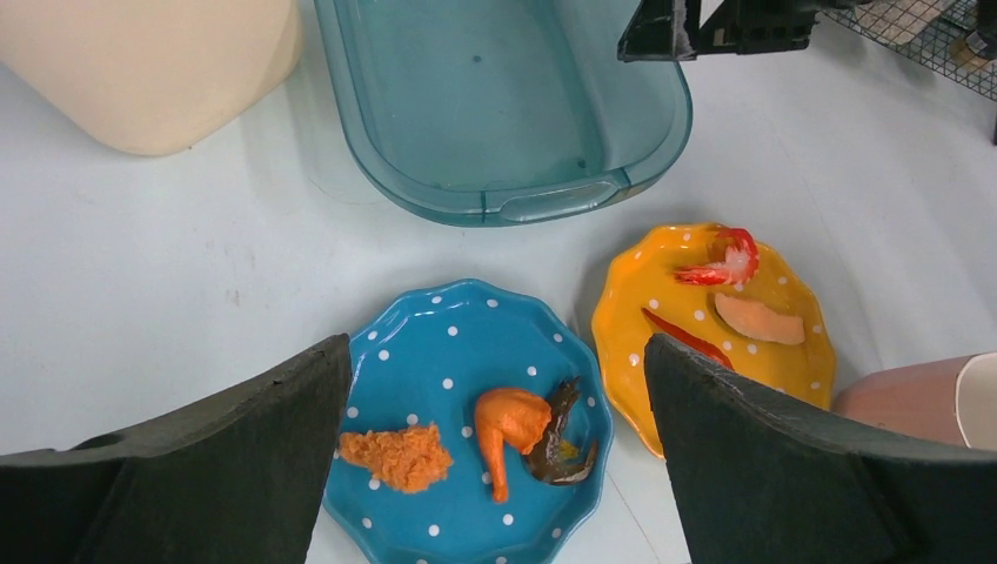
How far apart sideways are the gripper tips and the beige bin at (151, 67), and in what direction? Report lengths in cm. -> 21.3 left
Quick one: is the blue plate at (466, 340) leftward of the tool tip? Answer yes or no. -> Yes.
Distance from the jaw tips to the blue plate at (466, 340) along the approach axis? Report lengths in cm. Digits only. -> 12.1
